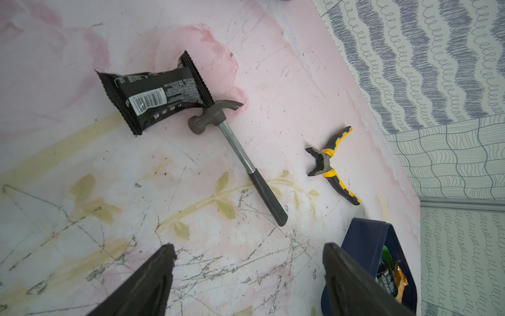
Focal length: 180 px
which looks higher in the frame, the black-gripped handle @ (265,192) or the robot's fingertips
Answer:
The black-gripped handle @ (265,192)
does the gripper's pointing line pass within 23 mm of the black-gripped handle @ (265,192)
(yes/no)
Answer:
No
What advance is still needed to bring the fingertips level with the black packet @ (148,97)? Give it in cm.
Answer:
~8.3 cm
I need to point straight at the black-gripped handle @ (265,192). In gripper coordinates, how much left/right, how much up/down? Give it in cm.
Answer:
2.0 cm right, 4.8 cm down
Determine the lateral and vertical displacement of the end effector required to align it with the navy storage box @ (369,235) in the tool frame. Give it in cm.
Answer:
20.8 cm right, 16.7 cm down
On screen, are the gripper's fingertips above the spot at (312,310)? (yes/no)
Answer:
Yes
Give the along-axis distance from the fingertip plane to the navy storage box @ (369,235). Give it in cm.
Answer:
~15.1 cm
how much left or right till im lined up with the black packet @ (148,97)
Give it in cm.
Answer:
8.0 cm left
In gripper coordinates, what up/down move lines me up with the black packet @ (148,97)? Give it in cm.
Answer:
6.2 cm up
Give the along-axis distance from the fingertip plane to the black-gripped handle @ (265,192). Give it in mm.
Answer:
~110 mm
